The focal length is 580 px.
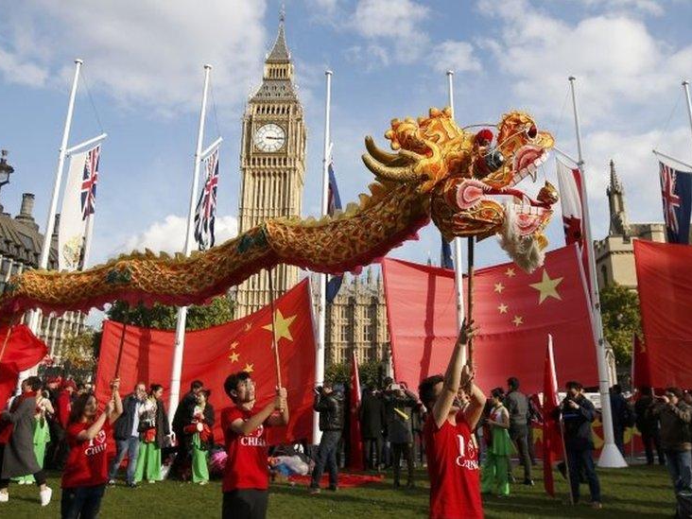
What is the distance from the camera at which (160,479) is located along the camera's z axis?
11.3 m

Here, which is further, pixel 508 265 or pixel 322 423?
pixel 508 265

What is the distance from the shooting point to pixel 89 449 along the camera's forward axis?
577 centimetres

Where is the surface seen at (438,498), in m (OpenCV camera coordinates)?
(0.62, 1.59, 3.84)

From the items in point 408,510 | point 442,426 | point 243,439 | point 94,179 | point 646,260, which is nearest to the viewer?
point 442,426

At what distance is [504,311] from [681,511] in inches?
253

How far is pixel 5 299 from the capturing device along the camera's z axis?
25.0 feet

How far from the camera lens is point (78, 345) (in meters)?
48.1

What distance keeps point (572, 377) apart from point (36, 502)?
10.2 m

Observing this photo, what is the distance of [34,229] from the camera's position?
81.8 metres

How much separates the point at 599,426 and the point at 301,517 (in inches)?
378

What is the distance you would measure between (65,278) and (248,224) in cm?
6366

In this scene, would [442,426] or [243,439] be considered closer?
[442,426]

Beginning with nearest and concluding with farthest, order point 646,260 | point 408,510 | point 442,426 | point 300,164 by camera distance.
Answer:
point 442,426 < point 408,510 < point 646,260 < point 300,164

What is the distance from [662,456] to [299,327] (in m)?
8.94

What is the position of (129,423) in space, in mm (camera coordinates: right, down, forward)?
(-3745, 2837, 10436)

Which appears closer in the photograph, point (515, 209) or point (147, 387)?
point (515, 209)

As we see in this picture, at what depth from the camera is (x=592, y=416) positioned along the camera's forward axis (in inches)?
324

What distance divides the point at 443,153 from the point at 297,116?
69097mm

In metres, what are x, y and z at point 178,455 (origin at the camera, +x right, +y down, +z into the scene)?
(-3.21, 3.76, 11.49)

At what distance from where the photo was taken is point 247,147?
237 ft

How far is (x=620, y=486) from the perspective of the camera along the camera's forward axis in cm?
988

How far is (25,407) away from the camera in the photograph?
951 cm
